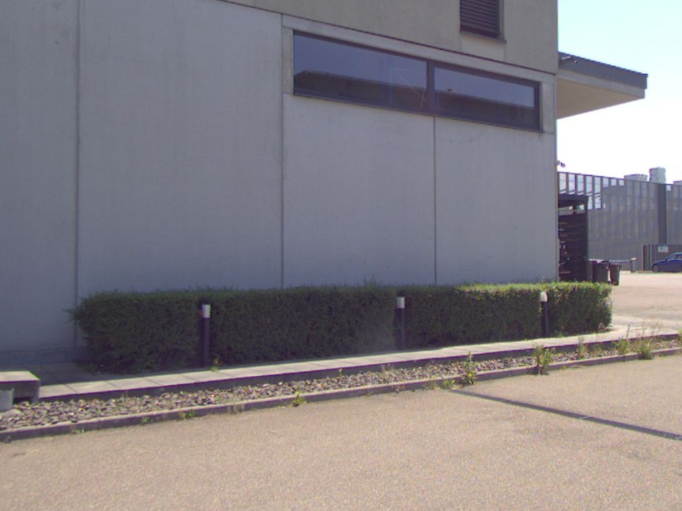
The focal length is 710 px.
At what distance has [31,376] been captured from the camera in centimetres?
749

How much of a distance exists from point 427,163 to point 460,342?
3.08m

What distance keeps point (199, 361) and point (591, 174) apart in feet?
212

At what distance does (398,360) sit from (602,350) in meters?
3.62

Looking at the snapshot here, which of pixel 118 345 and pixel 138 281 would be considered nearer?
pixel 118 345

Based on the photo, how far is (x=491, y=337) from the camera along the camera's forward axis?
434 inches

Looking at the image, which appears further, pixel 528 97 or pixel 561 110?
pixel 561 110

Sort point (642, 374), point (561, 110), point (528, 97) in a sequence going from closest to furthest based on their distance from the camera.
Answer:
point (642, 374), point (528, 97), point (561, 110)

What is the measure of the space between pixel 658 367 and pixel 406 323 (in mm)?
3464

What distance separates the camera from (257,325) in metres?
8.98

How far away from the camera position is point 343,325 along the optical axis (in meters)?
9.66

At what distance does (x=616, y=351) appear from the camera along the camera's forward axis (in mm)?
10526

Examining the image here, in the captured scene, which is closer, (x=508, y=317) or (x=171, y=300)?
(x=171, y=300)

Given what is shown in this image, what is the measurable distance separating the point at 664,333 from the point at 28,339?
9.44 metres

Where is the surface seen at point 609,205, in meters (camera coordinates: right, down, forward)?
(26.33, -4.75, 68.59)

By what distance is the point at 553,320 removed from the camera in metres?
12.0

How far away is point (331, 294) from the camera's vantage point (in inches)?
376

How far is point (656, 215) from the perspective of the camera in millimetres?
72340

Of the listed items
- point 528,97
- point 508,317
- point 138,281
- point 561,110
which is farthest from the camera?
point 561,110

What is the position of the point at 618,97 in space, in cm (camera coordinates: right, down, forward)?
(626, -341, 1575)

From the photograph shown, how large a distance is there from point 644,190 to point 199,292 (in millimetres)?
71169

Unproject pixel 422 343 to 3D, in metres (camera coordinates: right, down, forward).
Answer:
(1.21, 1.24, 10.41)

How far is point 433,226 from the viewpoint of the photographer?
12.0m
